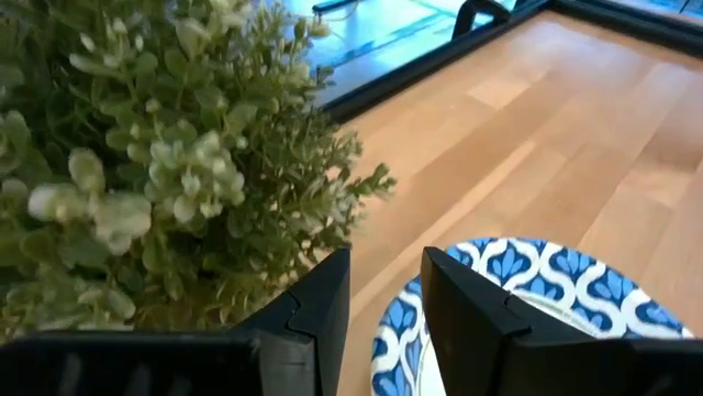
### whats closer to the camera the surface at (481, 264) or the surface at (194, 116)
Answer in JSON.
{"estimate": "surface at (194, 116)"}

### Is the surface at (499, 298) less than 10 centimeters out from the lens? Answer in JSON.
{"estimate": true}

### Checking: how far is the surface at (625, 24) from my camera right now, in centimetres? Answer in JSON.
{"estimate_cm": 55.0}

